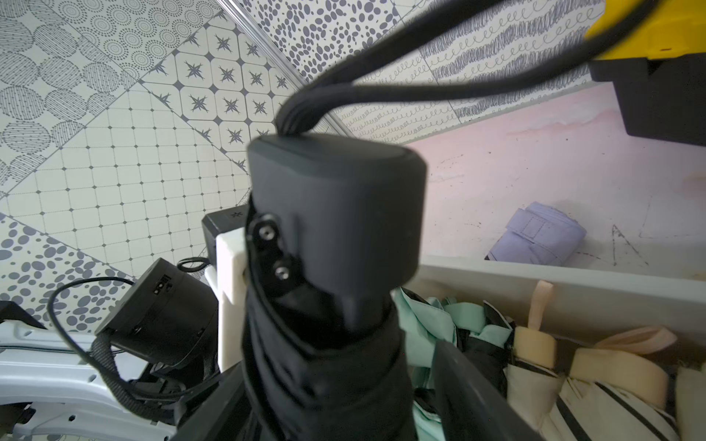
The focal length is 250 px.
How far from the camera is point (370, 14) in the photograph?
549 mm

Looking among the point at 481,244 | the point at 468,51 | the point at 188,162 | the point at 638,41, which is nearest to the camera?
the point at 638,41

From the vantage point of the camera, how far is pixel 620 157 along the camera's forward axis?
0.33 metres

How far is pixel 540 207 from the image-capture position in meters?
0.32

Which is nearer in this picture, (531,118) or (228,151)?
(531,118)

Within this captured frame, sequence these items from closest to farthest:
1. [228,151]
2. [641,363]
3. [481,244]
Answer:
[641,363] < [481,244] < [228,151]

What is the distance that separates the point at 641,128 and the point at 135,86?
0.94 meters

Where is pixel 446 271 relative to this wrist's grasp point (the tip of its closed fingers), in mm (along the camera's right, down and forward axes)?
(98, 2, 154)

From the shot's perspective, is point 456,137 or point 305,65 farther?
point 305,65

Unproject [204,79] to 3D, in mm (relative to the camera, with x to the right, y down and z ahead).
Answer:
(-396, -345, 671)

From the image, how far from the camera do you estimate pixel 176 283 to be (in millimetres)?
182

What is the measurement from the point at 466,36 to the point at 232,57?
0.62 metres

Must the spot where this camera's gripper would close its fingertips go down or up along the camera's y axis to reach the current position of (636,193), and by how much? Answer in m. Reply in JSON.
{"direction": "up", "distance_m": 0.075}

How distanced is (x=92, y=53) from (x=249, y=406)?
31.94 inches

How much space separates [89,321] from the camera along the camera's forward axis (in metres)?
0.51

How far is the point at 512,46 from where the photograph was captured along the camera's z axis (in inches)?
18.22

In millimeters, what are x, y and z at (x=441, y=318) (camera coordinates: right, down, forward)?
(86, 89, 229)

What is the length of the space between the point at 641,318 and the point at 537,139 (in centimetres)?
36.6

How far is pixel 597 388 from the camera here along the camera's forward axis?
159 mm

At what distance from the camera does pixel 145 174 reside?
59.4 centimetres

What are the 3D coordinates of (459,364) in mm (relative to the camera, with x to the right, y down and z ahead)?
(35, 44, 78)

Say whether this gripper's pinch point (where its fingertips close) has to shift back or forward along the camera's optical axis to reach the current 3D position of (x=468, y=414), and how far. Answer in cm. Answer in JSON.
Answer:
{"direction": "back", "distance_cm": 2.4}

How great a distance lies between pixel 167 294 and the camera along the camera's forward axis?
17.7cm

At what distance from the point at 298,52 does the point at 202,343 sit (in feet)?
2.54

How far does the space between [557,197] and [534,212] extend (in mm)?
75

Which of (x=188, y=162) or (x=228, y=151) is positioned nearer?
(x=188, y=162)

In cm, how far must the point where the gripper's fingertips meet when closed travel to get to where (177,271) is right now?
16.1
